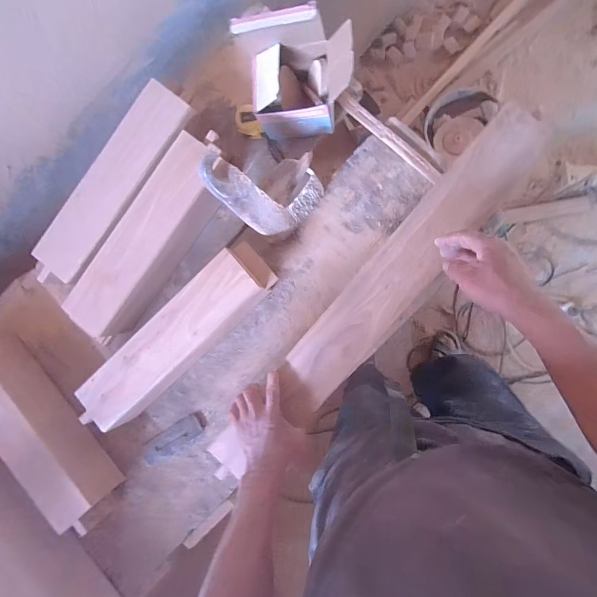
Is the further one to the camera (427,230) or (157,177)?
(157,177)

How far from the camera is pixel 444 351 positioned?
4.026 ft

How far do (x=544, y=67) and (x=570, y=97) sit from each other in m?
0.15

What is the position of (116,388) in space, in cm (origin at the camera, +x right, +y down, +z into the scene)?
(-34.8, 17.3, 63.1)

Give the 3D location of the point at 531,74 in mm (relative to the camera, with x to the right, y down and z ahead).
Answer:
(869, -836, 1236)

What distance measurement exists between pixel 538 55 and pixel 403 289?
1344 millimetres

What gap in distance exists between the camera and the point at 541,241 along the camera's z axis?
49.51 inches

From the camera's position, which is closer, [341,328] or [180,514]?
[341,328]

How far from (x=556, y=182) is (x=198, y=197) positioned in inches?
51.93

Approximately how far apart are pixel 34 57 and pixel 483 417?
104.4 centimetres

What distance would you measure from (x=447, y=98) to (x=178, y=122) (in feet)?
3.61

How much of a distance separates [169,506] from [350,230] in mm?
714

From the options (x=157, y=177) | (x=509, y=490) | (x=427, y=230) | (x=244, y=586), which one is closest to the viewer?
(x=509, y=490)

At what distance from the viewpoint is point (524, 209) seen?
125.2 cm

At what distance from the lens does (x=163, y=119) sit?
62.4 centimetres

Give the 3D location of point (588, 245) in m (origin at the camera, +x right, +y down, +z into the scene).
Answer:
(1.120, -0.204, 1.279)

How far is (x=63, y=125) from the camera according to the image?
71.2 cm

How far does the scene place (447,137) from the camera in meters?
1.23

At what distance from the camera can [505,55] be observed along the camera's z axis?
49.31 inches

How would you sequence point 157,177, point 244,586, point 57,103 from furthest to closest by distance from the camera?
point 57,103 → point 157,177 → point 244,586

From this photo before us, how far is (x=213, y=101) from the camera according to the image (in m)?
0.68

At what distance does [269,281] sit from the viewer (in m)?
0.62

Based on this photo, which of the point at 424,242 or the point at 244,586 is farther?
the point at 424,242
